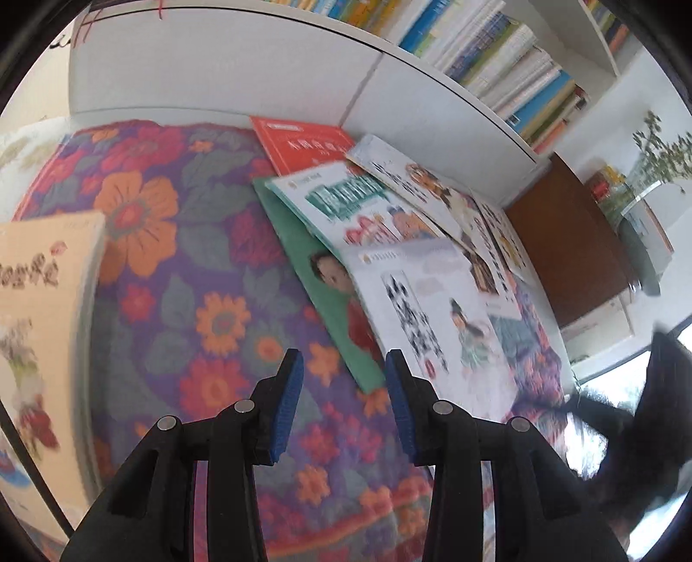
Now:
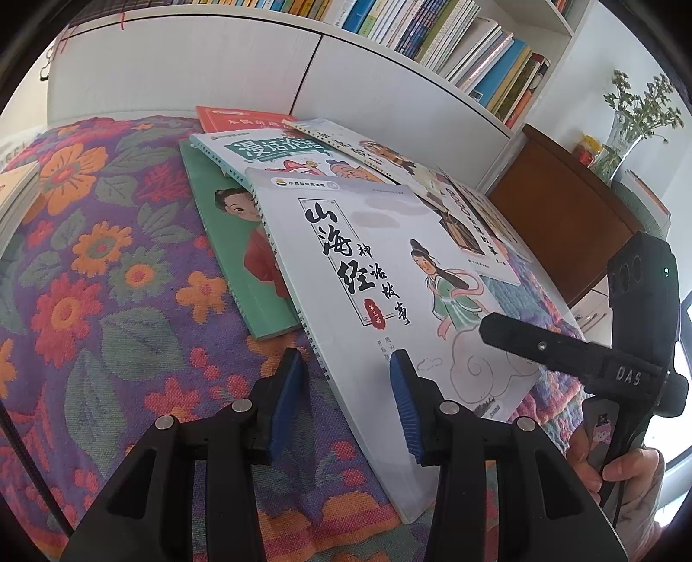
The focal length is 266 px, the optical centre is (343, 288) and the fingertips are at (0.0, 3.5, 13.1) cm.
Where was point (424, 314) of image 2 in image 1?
[456, 363]
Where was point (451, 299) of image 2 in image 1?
[472, 348]
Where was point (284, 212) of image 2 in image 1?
[375, 292]
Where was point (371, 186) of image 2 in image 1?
[425, 246]
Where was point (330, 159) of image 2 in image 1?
[390, 207]
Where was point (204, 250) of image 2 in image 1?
[315, 323]
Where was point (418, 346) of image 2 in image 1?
[450, 387]
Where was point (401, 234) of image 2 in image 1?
[445, 296]
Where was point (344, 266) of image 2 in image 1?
[414, 336]
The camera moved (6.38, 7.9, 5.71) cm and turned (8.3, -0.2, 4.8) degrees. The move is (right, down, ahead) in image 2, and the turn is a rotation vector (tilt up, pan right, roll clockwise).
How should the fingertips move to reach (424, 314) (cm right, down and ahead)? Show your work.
Match in image 1: (456, 363)
Lens distortion: too large to triangulate
Estimated depth ≈ 16.0 cm
Right of the camera ≈ 5.1 cm
Down from the camera ≈ 1.6 cm
From the fingertips = (right, down, depth) − fingertips = (5.1, 1.6, 16.0) − (0.0, 3.5, 13.1) = (5.1, -1.9, 2.9) cm
Between the fingers? no
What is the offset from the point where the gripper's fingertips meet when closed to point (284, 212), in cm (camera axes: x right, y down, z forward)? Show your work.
Match in image 1: (375, 292)
Lens distortion: small
With the camera's turn undone = (375, 292) rotated by (-8.3, 0.2, -4.8) degrees = (378, 328)
Disparity in y = 328 − 212 = 116 px
Pixels from centre = 328 − 288 = 40 px
Depth = (focal length × move down − pixels from centre × move ahead) ÷ disparity = (266 × 7.9 − 40 × 5.71) ÷ 116 = (2101.4 − 228.4) ÷ 116 = 1873 ÷ 116 = 16.1 cm
Right of the camera ≈ -3.7 cm
Down from the camera ≈ -4.8 cm
From the fingertips = (right, down, depth) − fingertips = (-3.7, -4.8, 16.1) − (0.0, 3.5, 13.1) = (-3.7, -8.3, 3.0) cm
Between the fingers? no
